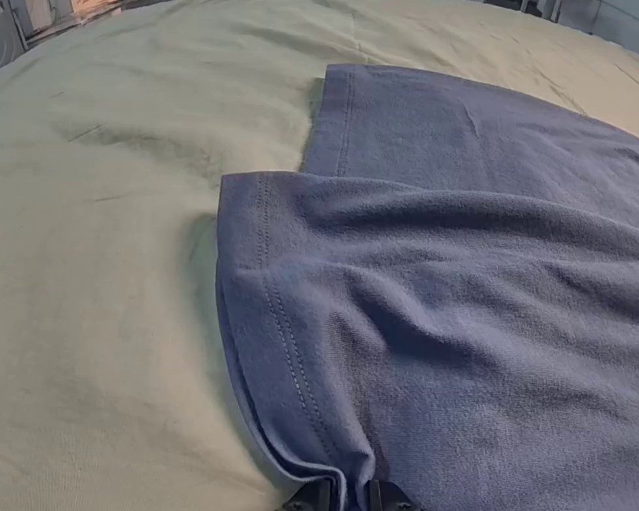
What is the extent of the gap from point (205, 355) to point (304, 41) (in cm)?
33.0

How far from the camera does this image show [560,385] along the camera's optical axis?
0.109 m

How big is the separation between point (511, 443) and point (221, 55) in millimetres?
368

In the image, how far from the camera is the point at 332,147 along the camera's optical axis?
0.193 meters

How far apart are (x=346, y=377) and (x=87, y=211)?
15.6 cm

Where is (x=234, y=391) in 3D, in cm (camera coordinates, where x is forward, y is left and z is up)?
(11.2, 2.8, -4.3)

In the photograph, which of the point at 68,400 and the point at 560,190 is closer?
the point at 68,400

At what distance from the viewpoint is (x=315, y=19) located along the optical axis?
1.346 ft

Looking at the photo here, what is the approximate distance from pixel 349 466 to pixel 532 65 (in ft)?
1.446

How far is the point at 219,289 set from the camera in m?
0.132

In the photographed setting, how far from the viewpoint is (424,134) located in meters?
0.201

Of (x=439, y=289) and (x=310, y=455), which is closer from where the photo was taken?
(x=310, y=455)

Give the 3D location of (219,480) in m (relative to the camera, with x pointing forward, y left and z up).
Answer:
(0.093, 0.031, -0.065)

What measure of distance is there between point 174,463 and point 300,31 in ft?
1.351

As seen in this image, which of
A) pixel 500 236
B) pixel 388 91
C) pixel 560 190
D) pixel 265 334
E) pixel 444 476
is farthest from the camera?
pixel 388 91

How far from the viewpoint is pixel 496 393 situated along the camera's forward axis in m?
0.108

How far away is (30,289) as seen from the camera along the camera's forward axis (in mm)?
139

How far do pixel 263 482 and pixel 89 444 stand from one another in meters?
0.060

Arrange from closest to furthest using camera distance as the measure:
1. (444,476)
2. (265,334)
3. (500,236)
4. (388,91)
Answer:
(444,476), (265,334), (500,236), (388,91)

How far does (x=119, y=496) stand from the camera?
86 millimetres

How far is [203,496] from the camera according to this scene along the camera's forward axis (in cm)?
8.9

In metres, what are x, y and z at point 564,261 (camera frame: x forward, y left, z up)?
(0.139, -0.106, 0.001)
